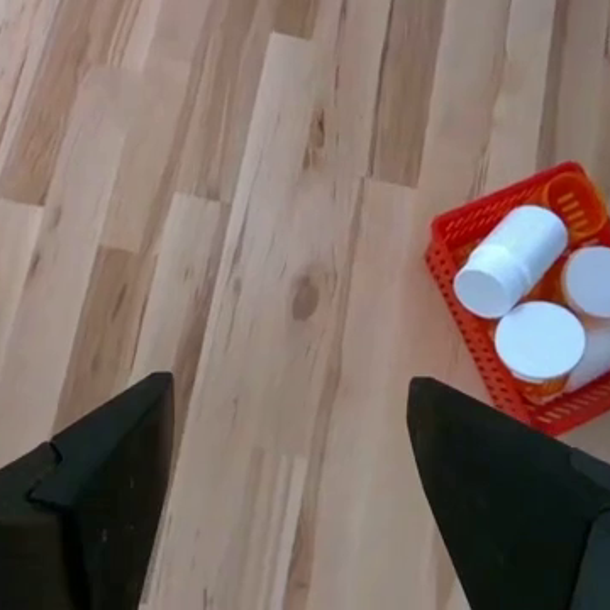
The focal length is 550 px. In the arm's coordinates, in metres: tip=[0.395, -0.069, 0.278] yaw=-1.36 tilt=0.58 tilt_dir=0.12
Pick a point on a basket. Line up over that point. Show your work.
Basket: at (560, 188)
Spot straight below the gripper: (243, 427)
Gap right in the image ≈ 0.205 m
Gap up in the image ≈ 0.149 m
Image right, in the arm's axes = (cos(yaw), sin(yaw)) = (cos(-1.36), sin(-1.36)) = (0.209, -0.978)
Image up, in the arm's axes = (-sin(yaw), cos(yaw)) = (0.978, 0.209)
Move = gap right · image right + gap up · image up = 0.205 · (0.209, -0.978) + 0.149 · (0.978, 0.209) = (0.189, -0.169) m
Goal = tip + move = (0.395, -0.069) + (0.189, -0.169) = (0.584, -0.238) m
Distance to move = √(0.189² + (-0.169)²) = 0.254 m
Lined up before the move (within 0.02 m)? 0.254 ≥ 0.02, so no
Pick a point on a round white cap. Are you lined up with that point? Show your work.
Round white cap: at (541, 331)
Spot straight below the gripper: (243, 427)
Gap right in the image ≈ 0.163 m
Gap up in the image ≈ 0.050 m
Image right, in the arm's axes = (cos(yaw), sin(yaw)) = (cos(-1.36), sin(-1.36)) = (0.209, -0.978)
Image up, in the arm's axes = (-sin(yaw), cos(yaw)) = (0.978, 0.209)
Move = gap right · image right + gap up · image up = 0.163 · (0.209, -0.978) + 0.050 · (0.978, 0.209) = (0.083, -0.149) m
Goal = tip + move = (0.395, -0.069) + (0.083, -0.149) = (0.478, -0.218) m
Distance to move = √(0.083² + (-0.149)²) = 0.171 m
Lined up (within 0.02 m)? 0.171 ≥ 0.02, so no
